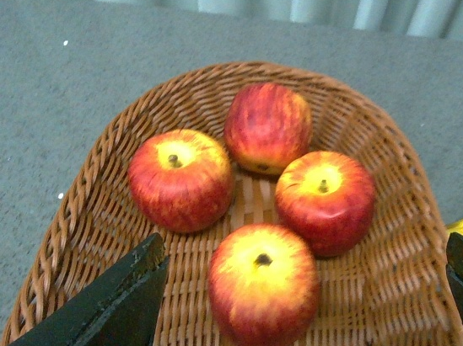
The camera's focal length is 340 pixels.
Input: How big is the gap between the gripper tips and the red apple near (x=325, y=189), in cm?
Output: 11.8
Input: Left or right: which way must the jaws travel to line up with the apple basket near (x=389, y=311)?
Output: right
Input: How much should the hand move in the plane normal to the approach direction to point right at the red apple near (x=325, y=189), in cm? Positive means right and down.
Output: 2.7, 5.1
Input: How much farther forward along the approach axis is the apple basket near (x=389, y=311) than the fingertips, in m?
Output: 0.063
